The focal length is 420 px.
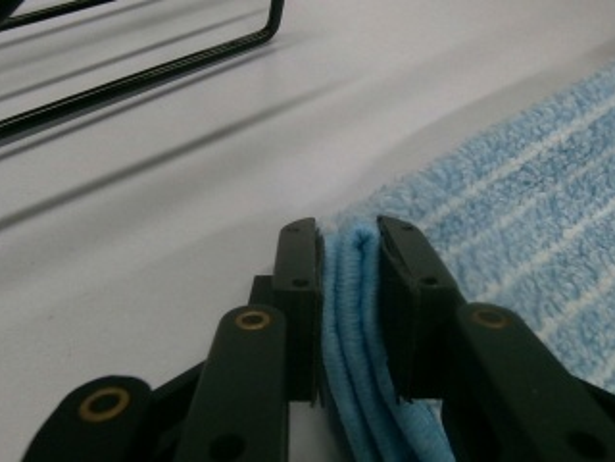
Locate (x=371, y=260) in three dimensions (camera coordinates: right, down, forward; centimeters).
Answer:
(1.3, 0.6, 8.8)

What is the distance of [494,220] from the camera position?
0.332 ft

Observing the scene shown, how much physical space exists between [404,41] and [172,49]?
0.281 ft

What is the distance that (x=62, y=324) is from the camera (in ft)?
0.328

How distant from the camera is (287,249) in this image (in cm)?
8.4

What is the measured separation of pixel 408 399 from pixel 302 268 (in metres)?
0.030

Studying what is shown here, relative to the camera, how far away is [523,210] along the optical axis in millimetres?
104

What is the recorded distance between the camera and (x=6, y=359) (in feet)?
0.311

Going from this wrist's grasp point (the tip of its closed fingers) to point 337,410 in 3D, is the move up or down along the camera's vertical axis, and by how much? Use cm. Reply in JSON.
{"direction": "down", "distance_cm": 3.0}

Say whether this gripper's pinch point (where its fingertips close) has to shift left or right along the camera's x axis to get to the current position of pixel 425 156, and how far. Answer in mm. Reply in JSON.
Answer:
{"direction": "right", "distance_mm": 30}

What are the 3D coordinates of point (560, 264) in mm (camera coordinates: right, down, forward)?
(60, 8, 99)

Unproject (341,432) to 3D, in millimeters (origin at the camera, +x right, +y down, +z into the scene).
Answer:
(7, 41, 85)

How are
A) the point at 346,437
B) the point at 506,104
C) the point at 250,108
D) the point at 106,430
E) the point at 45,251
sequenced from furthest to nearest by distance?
the point at 506,104 → the point at 250,108 → the point at 45,251 → the point at 346,437 → the point at 106,430

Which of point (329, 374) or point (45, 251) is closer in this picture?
point (329, 374)

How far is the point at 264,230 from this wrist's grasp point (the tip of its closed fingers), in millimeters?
23

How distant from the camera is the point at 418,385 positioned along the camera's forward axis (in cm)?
7.2

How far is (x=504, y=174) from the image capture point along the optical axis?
10.8cm

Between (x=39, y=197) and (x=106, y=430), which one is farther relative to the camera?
(x=39, y=197)

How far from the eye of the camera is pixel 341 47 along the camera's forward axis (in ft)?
0.498

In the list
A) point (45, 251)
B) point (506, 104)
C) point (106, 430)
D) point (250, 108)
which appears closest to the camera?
point (106, 430)

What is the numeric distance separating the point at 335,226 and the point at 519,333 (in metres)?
0.056

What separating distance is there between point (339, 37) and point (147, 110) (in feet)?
0.245

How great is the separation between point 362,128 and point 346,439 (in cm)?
9.5

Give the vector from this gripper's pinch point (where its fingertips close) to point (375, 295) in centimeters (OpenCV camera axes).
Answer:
(0.6, 0.6, -2.7)

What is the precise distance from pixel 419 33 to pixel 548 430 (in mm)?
154

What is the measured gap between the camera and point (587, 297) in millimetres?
96

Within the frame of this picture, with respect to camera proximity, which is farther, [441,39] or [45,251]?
[441,39]
